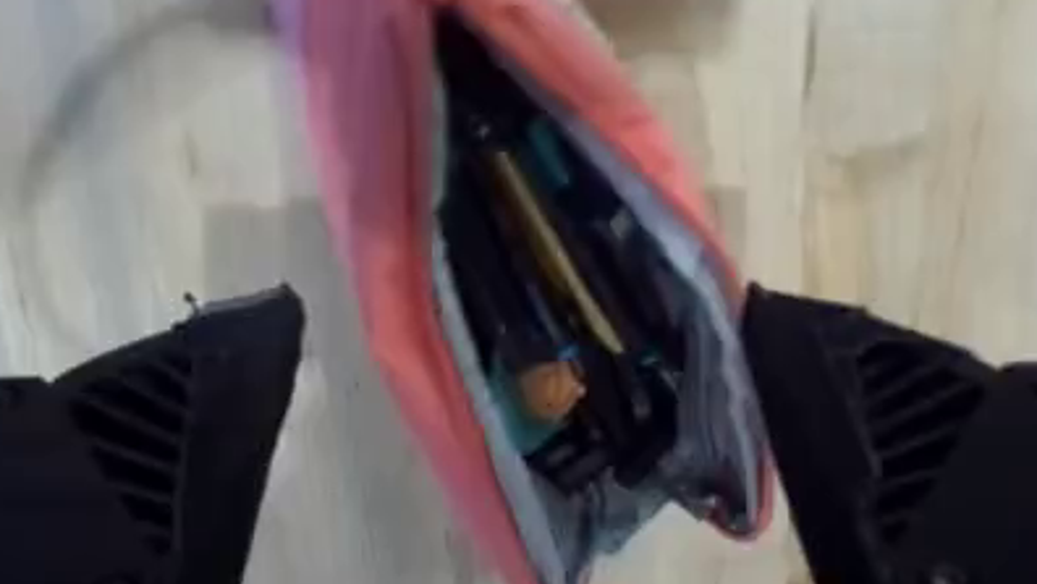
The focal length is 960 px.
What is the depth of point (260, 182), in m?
0.322
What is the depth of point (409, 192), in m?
0.246
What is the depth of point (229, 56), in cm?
30.8
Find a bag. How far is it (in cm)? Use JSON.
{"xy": [543, 276], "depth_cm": 30.5}
